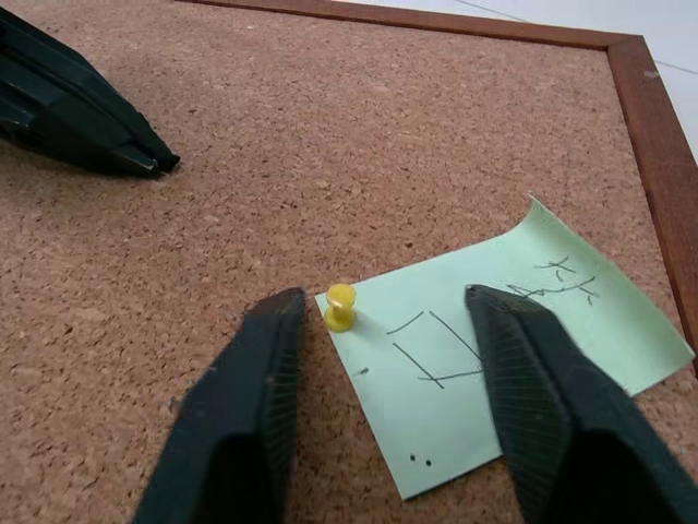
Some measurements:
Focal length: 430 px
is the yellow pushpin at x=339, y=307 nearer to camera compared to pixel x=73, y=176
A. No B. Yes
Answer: B.
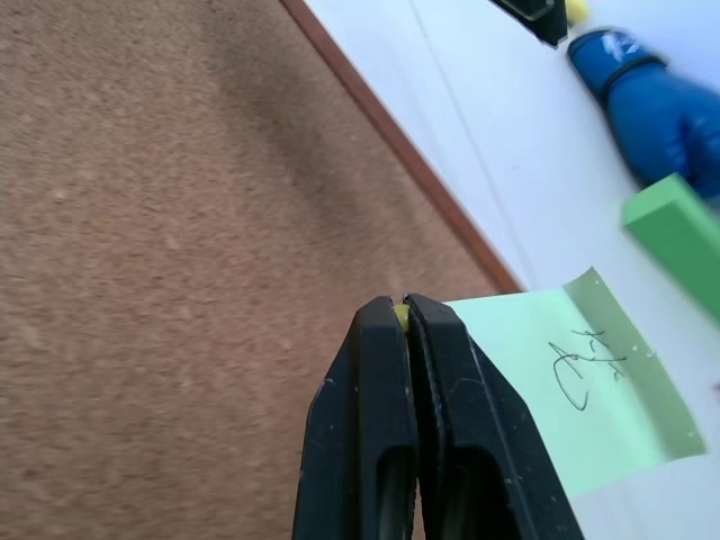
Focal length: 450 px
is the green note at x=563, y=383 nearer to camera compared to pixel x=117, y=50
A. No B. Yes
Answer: B.
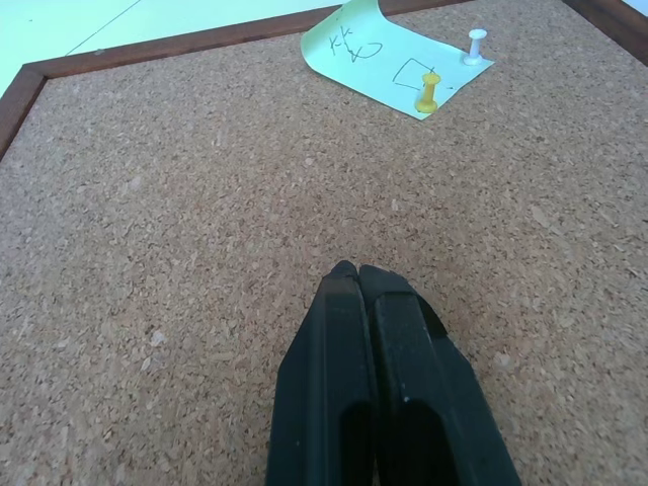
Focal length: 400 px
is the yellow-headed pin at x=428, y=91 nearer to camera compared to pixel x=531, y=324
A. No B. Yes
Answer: A.
